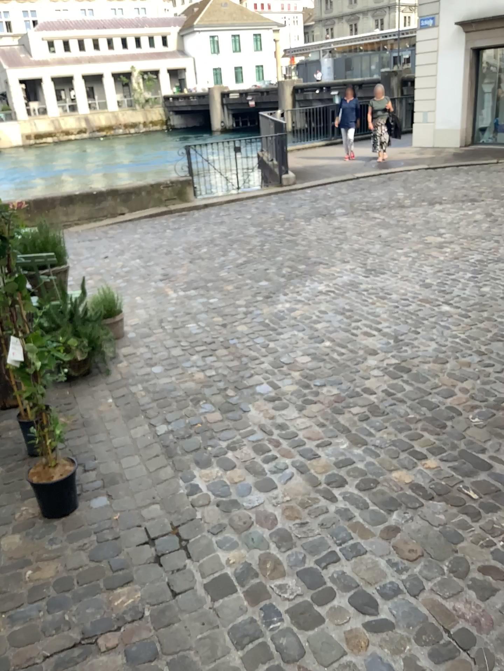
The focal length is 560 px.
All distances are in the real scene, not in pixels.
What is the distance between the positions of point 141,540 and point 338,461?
924 mm

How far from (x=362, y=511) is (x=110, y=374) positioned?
2159 millimetres

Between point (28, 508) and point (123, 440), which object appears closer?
point (28, 508)

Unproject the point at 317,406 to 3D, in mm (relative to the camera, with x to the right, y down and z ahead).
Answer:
(364, 426, 3059)

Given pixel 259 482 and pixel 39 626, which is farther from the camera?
pixel 259 482

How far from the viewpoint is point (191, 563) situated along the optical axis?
81.1 inches

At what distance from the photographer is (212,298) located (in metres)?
4.96

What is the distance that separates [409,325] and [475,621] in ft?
8.27

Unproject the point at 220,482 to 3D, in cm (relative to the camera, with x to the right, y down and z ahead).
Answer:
(-13, 68, 249)

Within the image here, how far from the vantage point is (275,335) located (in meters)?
4.10

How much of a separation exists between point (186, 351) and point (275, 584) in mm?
2257

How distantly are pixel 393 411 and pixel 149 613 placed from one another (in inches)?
63.0

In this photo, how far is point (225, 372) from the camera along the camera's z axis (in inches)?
141

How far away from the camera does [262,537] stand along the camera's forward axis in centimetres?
213

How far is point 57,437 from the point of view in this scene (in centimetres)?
238

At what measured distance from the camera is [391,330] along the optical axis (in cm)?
396

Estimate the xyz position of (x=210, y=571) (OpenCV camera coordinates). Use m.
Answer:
(-0.15, 0.87, 2.01)

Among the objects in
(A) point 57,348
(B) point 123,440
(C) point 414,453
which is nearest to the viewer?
(A) point 57,348

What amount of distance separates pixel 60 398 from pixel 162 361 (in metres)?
0.74

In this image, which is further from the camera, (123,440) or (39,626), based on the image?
(123,440)

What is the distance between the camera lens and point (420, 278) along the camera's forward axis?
16.3ft

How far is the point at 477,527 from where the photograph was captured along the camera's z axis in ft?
6.83

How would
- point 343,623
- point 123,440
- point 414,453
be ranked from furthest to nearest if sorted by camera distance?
1. point 123,440
2. point 414,453
3. point 343,623
